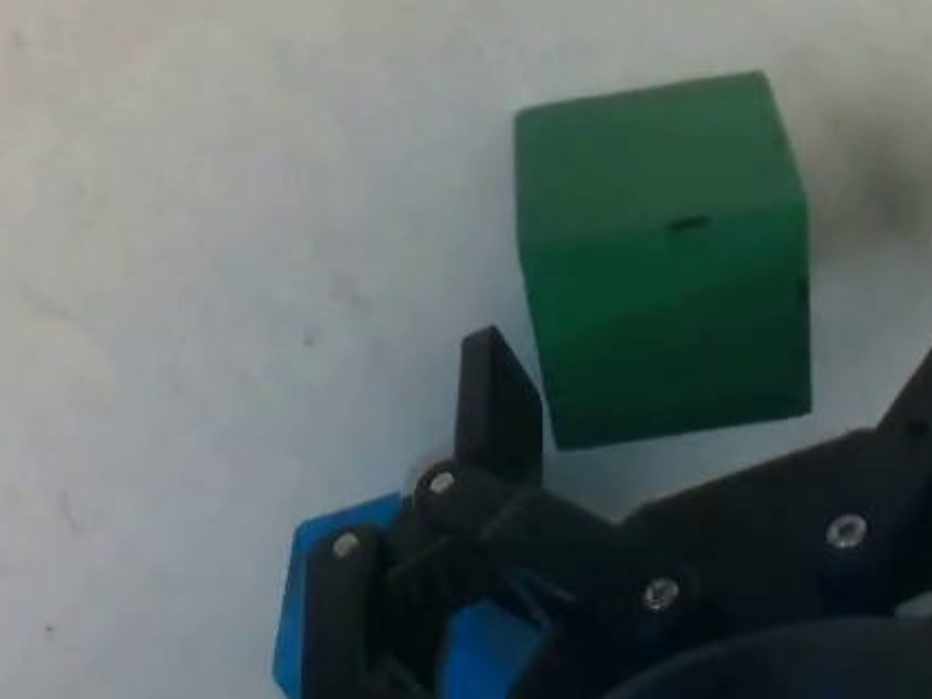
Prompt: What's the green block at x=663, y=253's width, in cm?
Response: I'd put it at 4.9 centimetres.

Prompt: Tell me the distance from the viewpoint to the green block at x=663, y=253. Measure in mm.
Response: I'd say 229 millimetres.

